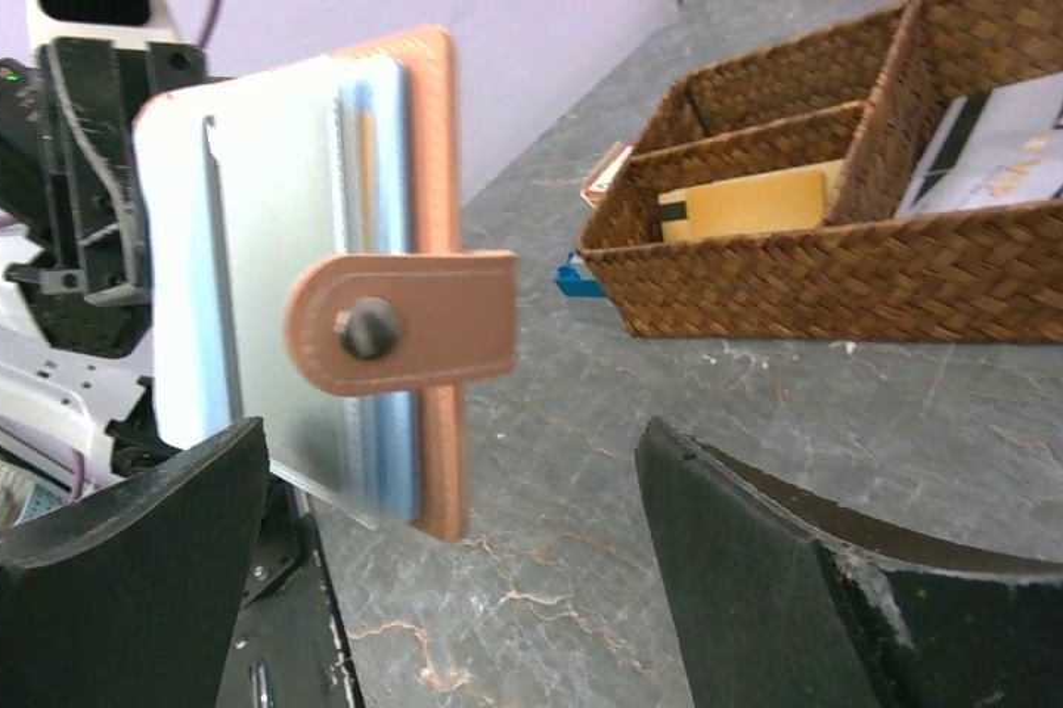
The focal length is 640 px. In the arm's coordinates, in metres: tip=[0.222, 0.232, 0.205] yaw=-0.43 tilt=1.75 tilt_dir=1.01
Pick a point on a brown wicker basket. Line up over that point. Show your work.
Brown wicker basket: pixel (964, 276)
Going straight down, the gripper lands: below the picture
Error right in the picture ≈ 0.158 m
Error up in the picture ≈ 0.122 m
Picture right, in the arm's axes = (cos(yaw), sin(yaw)) = (cos(-0.43), sin(-0.43)) = (0.909, -0.417)
Picture up, in the arm's axes = (-sin(yaw), cos(yaw)) = (0.417, 0.909)
Move = error right · picture right + error up · picture up = 0.158 · (0.909, -0.417) + 0.122 · (0.417, 0.909) = (0.194, 0.045) m
Target = tip + move = (0.222, 0.232) + (0.194, 0.045) = (0.416, 0.277) m
Distance to move = √(0.194² + 0.045²) = 0.199 m
Already lined up (within 0.02 m)? 0.199 ≥ 0.02, so no
